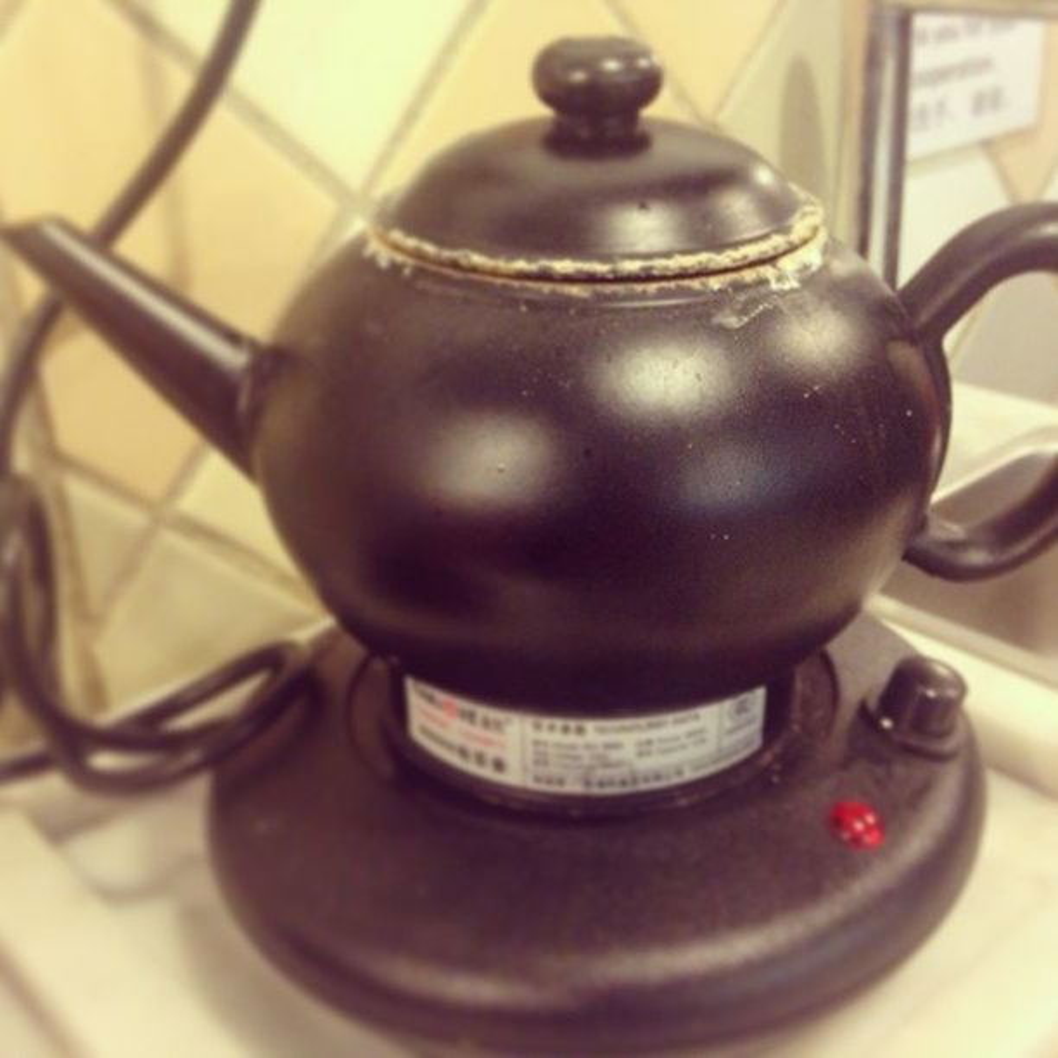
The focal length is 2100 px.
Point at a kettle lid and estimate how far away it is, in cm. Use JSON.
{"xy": [597, 185], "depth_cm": 51.6}
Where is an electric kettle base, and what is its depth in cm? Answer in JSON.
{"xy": [595, 882], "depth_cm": 53.4}
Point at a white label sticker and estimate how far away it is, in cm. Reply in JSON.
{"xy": [585, 744], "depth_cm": 54.5}
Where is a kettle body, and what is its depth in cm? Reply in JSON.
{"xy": [595, 469], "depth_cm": 49.0}
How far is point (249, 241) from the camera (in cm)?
68.4
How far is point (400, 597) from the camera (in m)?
0.516
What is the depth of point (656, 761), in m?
0.552
